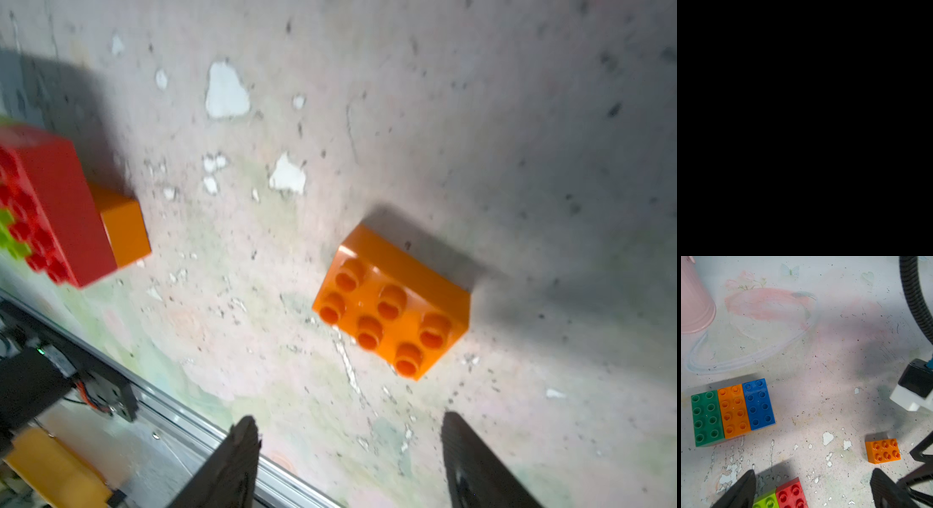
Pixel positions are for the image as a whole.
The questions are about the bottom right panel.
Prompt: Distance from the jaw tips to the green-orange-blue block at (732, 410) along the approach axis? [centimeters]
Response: The green-orange-blue block at (732, 410): 9.5cm.

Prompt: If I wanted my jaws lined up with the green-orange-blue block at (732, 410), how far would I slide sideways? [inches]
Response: 4.3in to the left or so.

